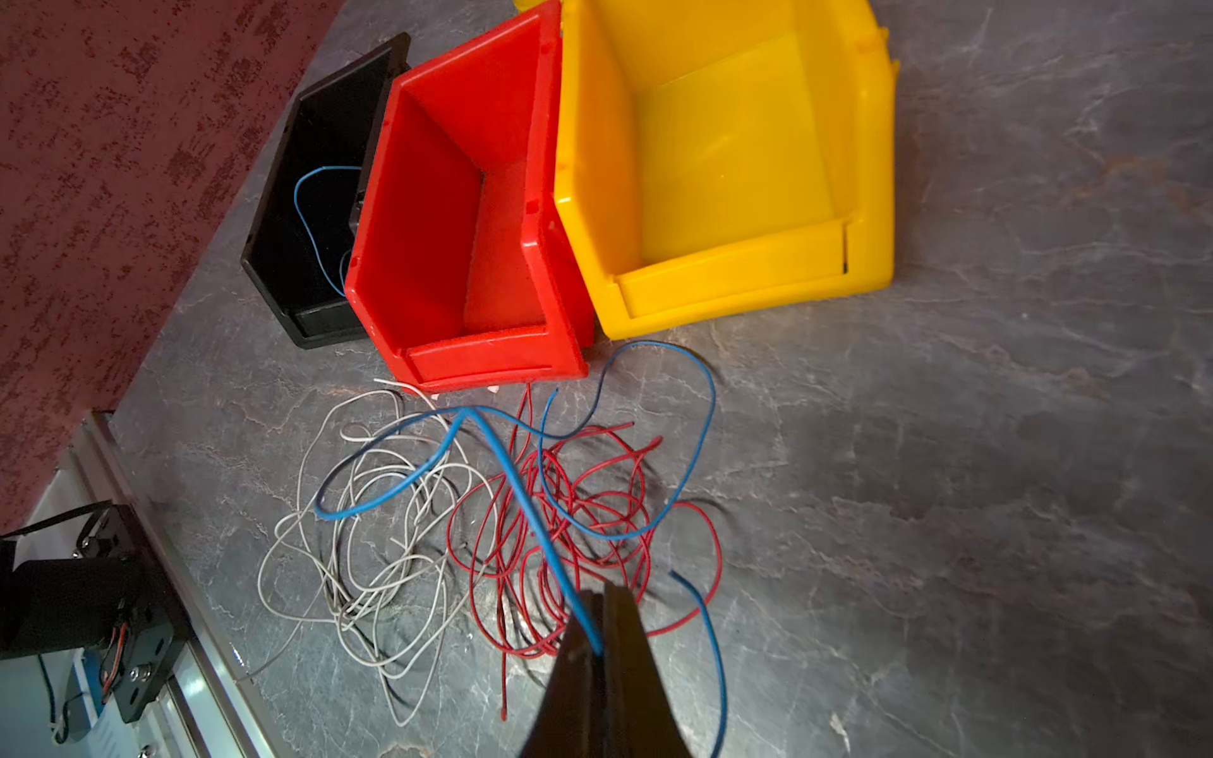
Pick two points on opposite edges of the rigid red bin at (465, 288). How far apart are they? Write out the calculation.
Physical size ≈ 18.3 cm
Opposite edges: (442, 56), (479, 386)
Apparent size = √((479 - 442)² + (386 - 56)²) = 332 px
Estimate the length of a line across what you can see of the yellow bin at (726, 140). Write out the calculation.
Physical size ≈ 12.4 cm
Opposite edges: (556, 169), (893, 169)
Apparent size = 893 - 556 = 337 px
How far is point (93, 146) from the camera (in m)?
0.477
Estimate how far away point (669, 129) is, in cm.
26.0
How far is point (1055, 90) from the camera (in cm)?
18.2
